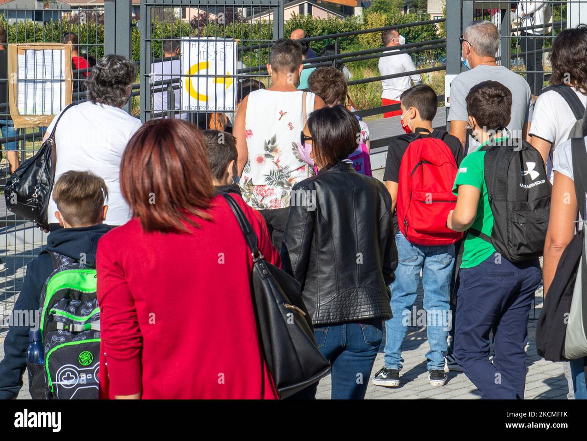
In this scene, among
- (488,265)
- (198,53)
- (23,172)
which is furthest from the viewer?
(198,53)

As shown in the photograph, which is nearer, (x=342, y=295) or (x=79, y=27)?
(x=342, y=295)

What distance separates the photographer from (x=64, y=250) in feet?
10.6

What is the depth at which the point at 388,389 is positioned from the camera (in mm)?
5412

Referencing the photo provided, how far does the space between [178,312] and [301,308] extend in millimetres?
540

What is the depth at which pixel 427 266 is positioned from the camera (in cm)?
558

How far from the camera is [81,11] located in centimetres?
664

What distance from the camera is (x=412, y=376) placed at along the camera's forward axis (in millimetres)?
5722

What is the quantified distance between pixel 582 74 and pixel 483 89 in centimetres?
62

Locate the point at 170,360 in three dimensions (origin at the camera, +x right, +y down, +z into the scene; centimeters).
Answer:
(-41, 46, 248)

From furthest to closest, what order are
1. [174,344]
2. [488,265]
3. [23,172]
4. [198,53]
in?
[198,53]
[23,172]
[488,265]
[174,344]

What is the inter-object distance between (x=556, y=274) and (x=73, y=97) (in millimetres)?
5250

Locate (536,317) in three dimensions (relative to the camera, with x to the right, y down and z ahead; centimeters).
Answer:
(228, 92, 711)

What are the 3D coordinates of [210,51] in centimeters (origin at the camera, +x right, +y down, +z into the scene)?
(-70, -142, 636)

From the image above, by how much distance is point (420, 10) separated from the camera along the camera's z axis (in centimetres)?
6898

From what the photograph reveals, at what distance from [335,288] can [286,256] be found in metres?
0.28

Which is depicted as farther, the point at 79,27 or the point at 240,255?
the point at 79,27

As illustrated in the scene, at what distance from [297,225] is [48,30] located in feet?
14.5

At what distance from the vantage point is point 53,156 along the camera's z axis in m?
4.85

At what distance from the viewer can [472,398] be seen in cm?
517

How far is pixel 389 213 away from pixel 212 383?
1.65 meters

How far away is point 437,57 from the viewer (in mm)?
19825

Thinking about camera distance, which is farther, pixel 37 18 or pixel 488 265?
pixel 37 18
